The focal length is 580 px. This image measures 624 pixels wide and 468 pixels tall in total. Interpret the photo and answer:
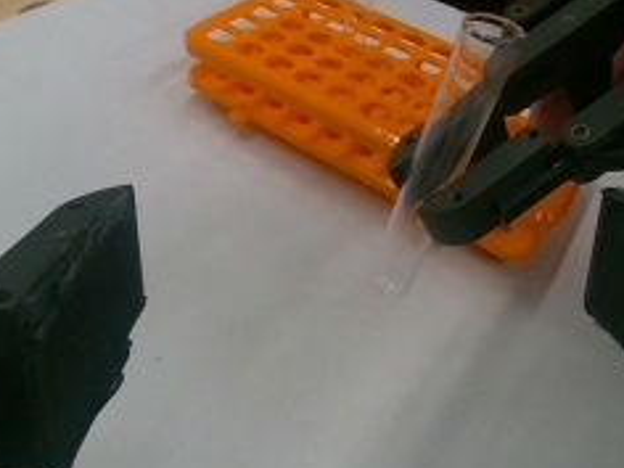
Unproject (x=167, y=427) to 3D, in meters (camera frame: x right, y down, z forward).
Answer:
(-0.058, 0.078, 0.235)

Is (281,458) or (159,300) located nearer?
(281,458)

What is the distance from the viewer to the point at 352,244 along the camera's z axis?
1.031ft

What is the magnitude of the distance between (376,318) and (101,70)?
25.8 cm

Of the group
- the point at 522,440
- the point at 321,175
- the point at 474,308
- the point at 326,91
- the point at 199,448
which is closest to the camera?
the point at 199,448

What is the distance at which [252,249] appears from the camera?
0.995ft

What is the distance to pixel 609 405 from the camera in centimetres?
26.9

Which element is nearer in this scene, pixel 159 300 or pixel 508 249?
pixel 159 300

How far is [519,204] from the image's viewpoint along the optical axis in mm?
161

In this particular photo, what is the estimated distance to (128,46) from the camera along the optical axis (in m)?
0.414

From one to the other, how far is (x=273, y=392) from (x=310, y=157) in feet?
0.518

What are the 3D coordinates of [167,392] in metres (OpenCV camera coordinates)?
(-0.061, 0.067, 0.245)

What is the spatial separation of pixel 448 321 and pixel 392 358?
3.8 cm

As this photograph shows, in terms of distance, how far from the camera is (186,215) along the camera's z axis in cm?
31.3

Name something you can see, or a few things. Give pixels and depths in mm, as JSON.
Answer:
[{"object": "orange rack", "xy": [315, 64], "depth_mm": 340}]

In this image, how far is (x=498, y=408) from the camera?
0.261m

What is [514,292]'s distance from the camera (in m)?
0.307

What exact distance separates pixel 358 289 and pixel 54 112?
8.70 inches
